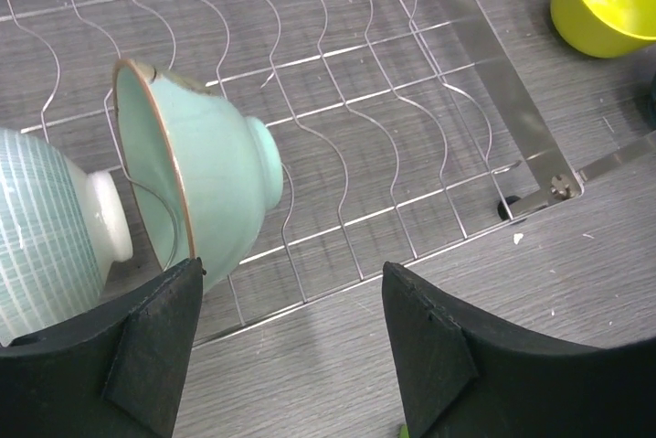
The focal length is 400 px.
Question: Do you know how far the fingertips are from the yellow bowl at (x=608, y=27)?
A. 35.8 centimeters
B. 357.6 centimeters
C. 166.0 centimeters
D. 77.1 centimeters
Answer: A.

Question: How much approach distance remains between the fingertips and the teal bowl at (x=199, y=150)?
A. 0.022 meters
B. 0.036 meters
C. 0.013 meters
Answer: B.

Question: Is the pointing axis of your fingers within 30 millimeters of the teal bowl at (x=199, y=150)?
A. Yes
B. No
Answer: B.

